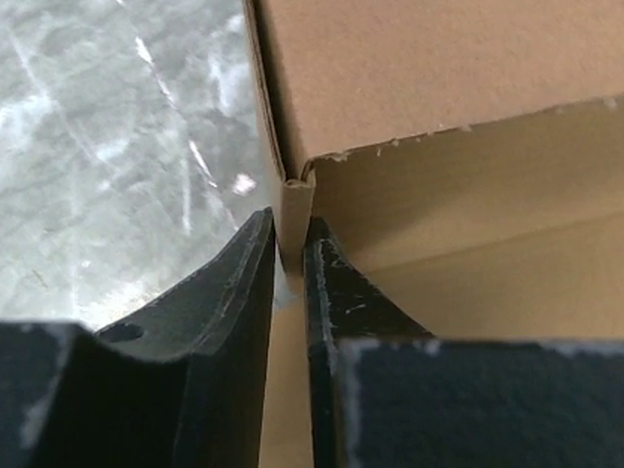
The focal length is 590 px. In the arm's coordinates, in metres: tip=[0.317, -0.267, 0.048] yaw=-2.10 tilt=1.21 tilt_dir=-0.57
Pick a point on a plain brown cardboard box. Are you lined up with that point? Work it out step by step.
Plain brown cardboard box: pixel (527, 91)
Where the gripper would land, going straight down: (290, 228)
Gap right in the picture ≈ 0.033 m
Gap up in the picture ≈ 0.010 m
Picture right, in the arm's axes = (cos(yaw), sin(yaw)) = (cos(-2.10), sin(-2.10)) = (-0.505, -0.863)
Picture up, in the arm's axes = (-sin(yaw), cos(yaw)) = (0.863, -0.505)
Move = gap right × picture right + gap up × picture up = 0.033 × (-0.505, -0.863) + 0.010 × (0.863, -0.505) = (-0.008, -0.034) m
Goal = tip + move = (0.317, -0.267) + (-0.008, -0.034) = (0.309, -0.301) m
Distance to move = √((-0.008)² + (-0.034)²) = 0.035 m
Lined up (within 0.02 m)? 0.035 ≥ 0.02, so no
